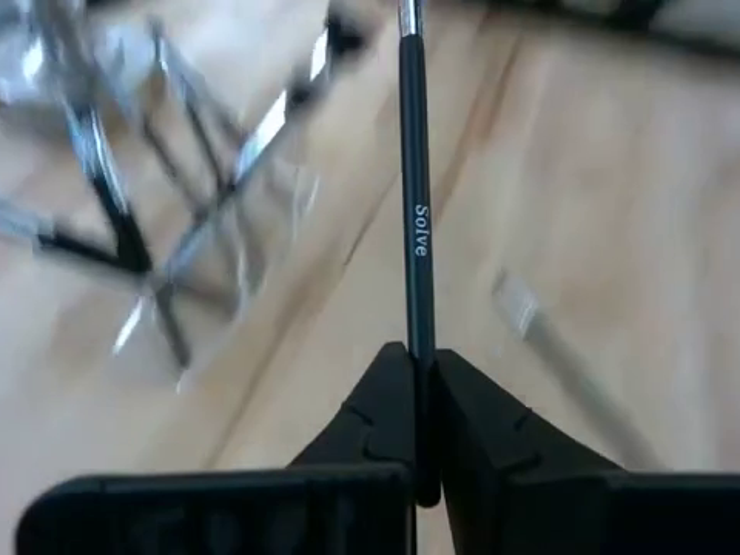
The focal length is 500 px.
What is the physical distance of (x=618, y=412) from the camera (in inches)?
10.74

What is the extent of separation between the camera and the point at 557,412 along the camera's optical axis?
0.884ft

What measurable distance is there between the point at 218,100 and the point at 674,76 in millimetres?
492

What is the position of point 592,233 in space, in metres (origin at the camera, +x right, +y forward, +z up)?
(0.166, 0.366, 0.033)

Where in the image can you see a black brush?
[417, 232]

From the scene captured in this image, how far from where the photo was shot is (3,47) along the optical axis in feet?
1.27

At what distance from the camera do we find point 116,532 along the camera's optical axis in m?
0.04

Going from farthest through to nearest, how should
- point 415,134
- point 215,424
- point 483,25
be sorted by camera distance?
point 483,25, point 215,424, point 415,134

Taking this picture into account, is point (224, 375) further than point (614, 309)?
No

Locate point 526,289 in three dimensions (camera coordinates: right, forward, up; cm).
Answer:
(10.3, 32.5, -0.8)

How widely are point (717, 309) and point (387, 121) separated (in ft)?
0.95

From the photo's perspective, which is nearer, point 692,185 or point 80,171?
point 80,171

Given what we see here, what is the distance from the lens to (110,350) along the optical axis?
27.0 centimetres

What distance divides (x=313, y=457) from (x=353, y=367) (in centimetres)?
21.6

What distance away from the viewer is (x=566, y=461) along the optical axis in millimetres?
60

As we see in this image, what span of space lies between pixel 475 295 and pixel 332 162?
0.16 m

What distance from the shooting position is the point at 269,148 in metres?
0.28

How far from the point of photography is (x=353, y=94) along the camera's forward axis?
17.99 inches
